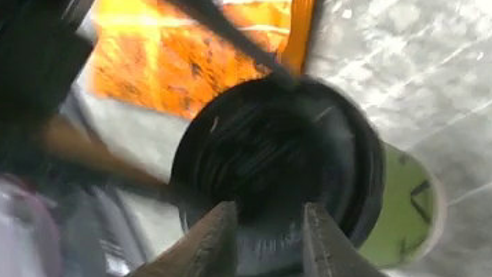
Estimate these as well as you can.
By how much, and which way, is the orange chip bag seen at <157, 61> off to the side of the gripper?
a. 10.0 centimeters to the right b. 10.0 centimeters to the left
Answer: b. 10.0 centimeters to the left
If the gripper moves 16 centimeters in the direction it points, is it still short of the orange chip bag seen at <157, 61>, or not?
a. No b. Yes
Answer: b. Yes
